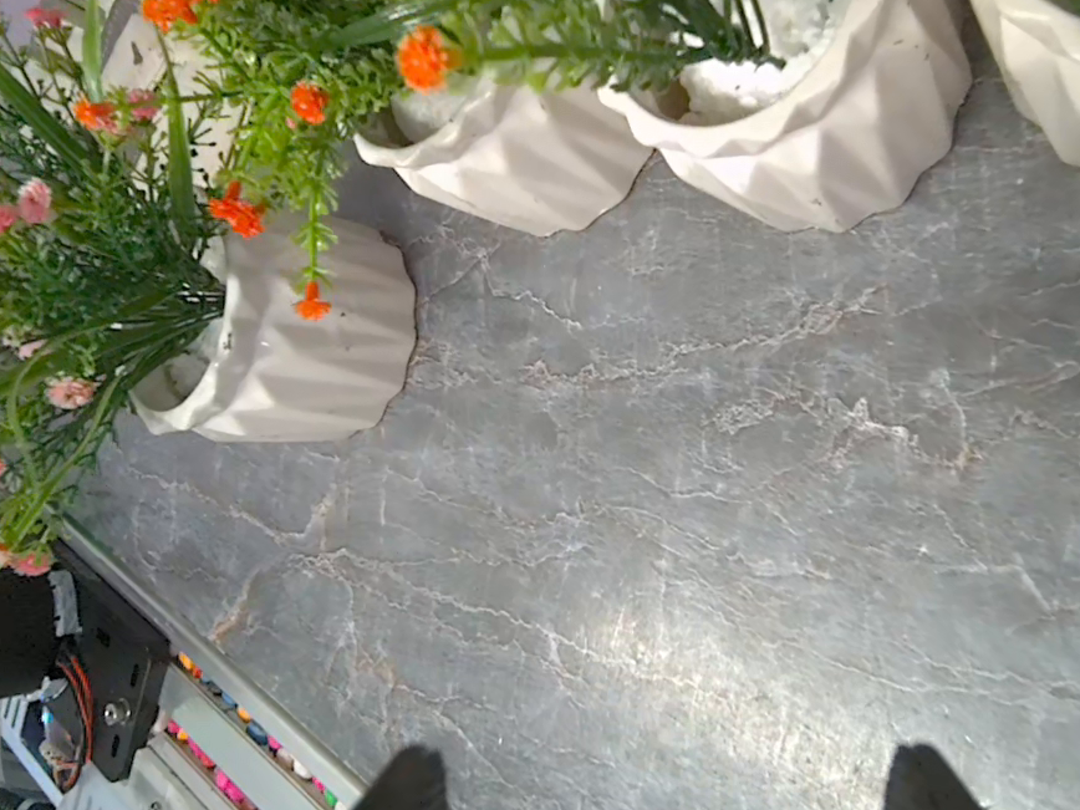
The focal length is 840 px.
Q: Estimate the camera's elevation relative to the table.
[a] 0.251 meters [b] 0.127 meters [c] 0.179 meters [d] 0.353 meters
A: a
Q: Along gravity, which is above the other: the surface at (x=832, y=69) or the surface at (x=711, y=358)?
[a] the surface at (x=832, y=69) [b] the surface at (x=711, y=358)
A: a
